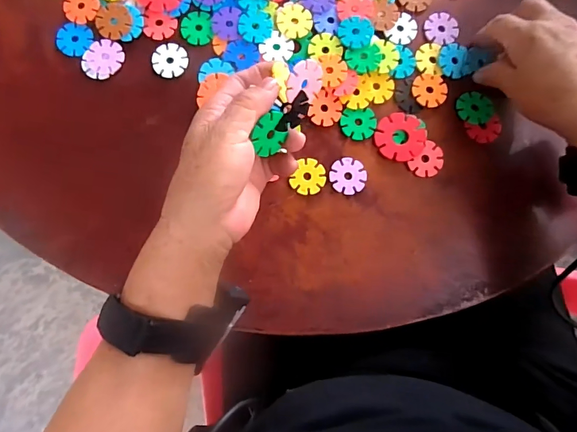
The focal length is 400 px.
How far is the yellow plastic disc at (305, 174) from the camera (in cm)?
34.9
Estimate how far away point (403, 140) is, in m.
0.354
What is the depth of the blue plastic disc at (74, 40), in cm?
36.4
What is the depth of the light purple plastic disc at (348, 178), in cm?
35.0
